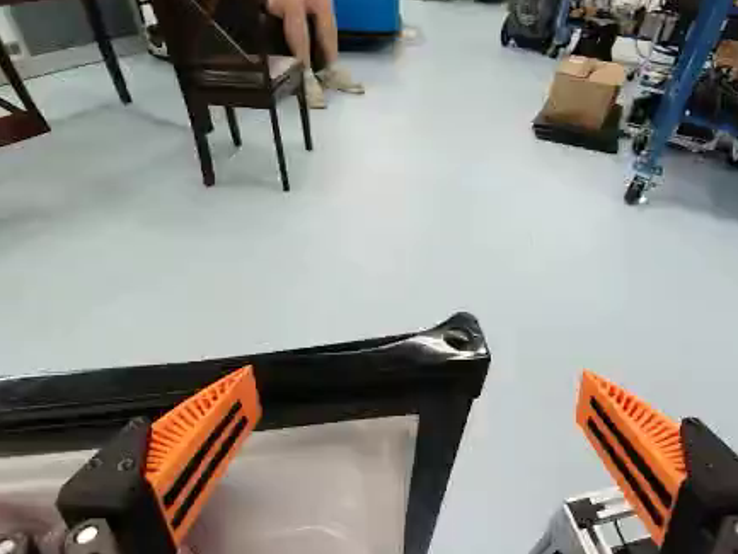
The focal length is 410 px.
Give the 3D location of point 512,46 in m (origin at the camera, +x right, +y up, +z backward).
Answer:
(1.482, 2.374, -4.092)

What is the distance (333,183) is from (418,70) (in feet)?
6.501

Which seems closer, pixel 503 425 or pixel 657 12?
pixel 503 425

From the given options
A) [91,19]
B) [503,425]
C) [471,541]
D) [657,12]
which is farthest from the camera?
[657,12]

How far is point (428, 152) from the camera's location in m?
2.209

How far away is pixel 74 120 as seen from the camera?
2477 mm

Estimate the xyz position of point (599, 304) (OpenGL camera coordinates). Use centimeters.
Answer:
(79.0, -9.3, -130.3)

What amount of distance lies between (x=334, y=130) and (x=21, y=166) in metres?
1.474

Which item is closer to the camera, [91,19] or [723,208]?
[723,208]

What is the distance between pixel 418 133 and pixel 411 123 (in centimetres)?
15.9

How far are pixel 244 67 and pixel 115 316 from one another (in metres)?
1.020

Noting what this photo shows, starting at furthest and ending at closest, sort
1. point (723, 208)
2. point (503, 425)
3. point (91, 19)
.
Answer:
point (91, 19), point (723, 208), point (503, 425)

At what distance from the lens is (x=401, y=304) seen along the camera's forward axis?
132.6 cm

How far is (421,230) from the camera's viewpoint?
1638 mm

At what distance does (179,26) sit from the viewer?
1.628 meters

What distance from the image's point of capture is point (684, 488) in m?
0.100

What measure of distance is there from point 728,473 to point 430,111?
281.9cm

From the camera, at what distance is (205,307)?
1327 mm

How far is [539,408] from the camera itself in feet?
3.340

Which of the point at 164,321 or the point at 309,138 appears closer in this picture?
the point at 164,321

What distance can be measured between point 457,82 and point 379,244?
2.203 m

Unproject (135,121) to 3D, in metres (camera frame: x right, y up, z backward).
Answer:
(-1.290, 0.866, -2.480)

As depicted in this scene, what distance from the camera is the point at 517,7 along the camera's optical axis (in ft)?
12.461
